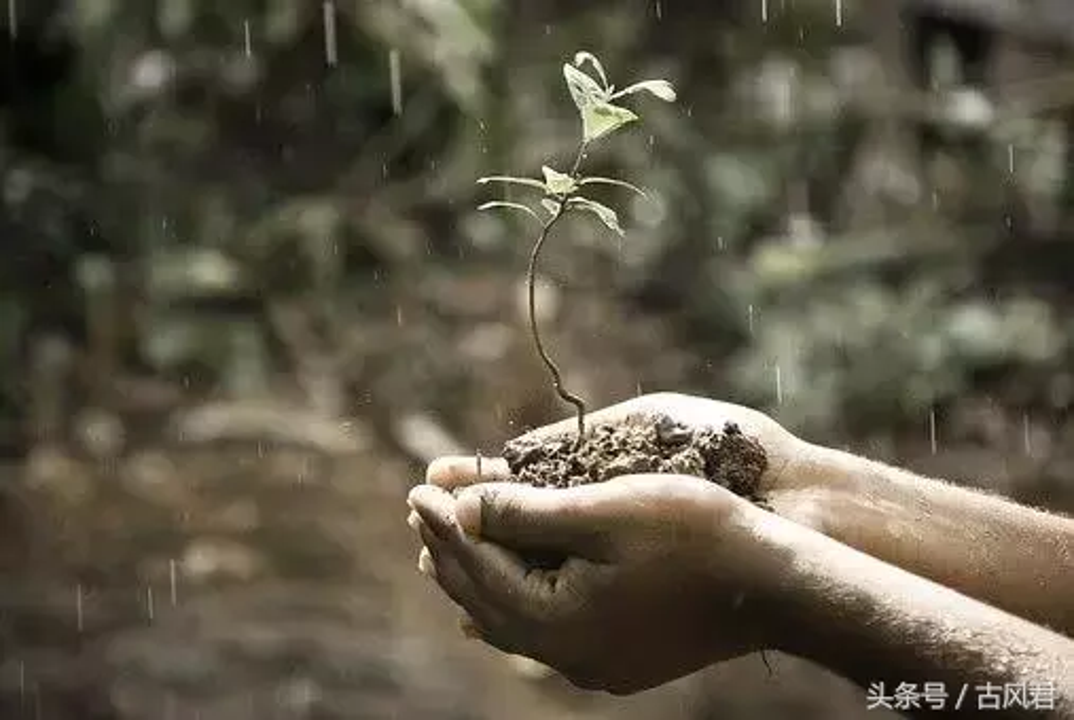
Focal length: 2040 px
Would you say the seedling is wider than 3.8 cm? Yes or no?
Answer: yes
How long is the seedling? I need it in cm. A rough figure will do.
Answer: about 16 cm
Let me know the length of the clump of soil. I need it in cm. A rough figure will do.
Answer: about 11 cm
